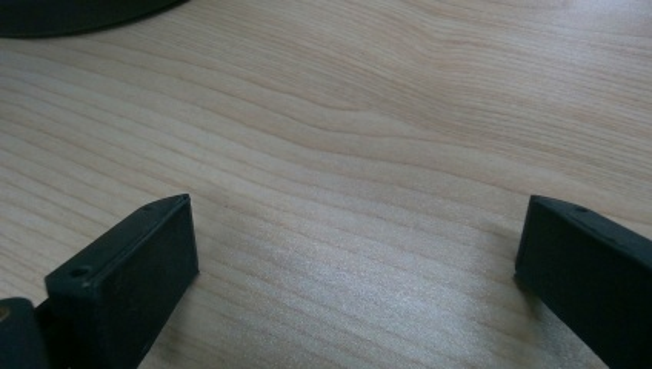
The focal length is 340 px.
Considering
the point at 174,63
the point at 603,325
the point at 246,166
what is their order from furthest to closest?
1. the point at 174,63
2. the point at 246,166
3. the point at 603,325

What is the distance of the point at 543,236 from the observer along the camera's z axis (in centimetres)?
7.5

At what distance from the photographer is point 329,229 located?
10.1cm

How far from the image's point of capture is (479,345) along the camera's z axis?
87 millimetres

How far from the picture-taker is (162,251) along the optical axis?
0.220 ft

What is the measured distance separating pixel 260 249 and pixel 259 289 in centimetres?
1.1

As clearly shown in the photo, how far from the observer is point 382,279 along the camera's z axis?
9.5cm

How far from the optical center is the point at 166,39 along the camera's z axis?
13.8 cm

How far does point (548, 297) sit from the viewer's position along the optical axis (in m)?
0.075

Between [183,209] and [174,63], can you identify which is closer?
[183,209]

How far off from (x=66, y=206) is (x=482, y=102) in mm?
145

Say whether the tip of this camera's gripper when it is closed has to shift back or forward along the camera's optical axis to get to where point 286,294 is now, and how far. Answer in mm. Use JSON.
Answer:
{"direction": "back", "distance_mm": 19}

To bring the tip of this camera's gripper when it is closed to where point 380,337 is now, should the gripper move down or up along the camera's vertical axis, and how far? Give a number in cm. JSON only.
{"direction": "down", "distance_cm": 3.4}

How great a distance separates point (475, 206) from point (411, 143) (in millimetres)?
29

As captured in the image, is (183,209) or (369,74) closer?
(183,209)

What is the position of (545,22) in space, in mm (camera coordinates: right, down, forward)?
(93, -68, 140)

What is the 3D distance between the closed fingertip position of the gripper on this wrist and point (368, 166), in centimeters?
1.3

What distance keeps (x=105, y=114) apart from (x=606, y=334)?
0.155 metres

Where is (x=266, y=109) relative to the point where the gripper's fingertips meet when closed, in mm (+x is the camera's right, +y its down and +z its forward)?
(-30, -34, 9)

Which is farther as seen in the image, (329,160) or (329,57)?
(329,57)

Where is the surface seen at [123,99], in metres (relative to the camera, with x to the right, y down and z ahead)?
(-0.076, -0.032, 0.124)

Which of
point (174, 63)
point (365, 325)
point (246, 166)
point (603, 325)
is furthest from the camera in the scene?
point (174, 63)

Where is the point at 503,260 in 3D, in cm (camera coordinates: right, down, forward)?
(5.2, 2.2, 9.7)

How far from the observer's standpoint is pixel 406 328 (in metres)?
0.089

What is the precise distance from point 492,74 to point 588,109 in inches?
1.39

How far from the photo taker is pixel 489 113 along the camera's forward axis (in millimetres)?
120

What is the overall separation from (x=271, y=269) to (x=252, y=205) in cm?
2.1
